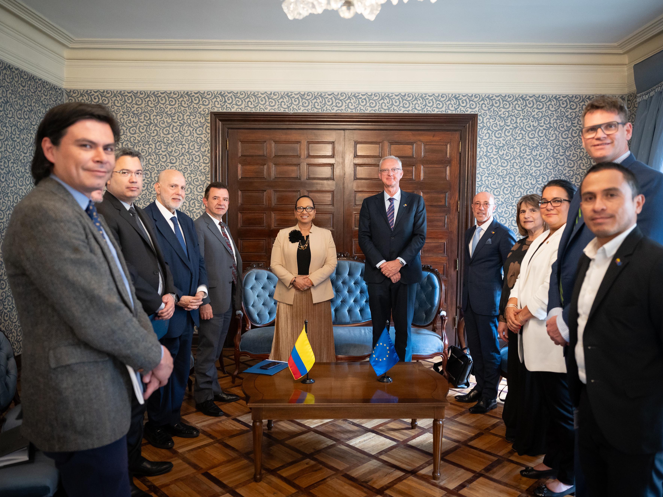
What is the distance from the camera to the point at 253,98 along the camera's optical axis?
16.2 ft

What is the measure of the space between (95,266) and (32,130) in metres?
4.31

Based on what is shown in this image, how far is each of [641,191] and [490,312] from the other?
1.68 meters

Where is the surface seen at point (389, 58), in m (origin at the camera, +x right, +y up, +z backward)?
(0.64, 2.07, -4.87)

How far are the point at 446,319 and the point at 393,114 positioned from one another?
2271 millimetres

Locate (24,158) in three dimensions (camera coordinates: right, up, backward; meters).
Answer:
(-3.04, 0.89, -4.47)

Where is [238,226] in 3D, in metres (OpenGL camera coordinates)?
(-1.04, 0.25, -5.06)

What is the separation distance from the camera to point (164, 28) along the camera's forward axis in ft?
14.7

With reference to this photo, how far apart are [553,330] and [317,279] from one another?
204 cm

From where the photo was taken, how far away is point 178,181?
117 inches

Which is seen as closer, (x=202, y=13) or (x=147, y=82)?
(x=202, y=13)

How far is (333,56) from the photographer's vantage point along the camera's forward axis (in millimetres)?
4879

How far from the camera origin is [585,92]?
487 cm

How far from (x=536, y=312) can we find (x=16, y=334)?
4.59 metres

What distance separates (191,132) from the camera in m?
4.98

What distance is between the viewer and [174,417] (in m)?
2.92

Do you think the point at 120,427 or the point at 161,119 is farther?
the point at 161,119

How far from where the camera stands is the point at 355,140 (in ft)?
16.4

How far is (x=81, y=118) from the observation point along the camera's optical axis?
4.27 feet

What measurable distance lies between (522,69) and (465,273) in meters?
2.69

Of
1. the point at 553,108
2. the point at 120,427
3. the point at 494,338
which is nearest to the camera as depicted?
the point at 120,427

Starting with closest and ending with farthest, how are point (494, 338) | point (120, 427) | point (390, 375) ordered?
point (120, 427) < point (390, 375) < point (494, 338)

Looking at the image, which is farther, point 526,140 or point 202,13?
point 526,140
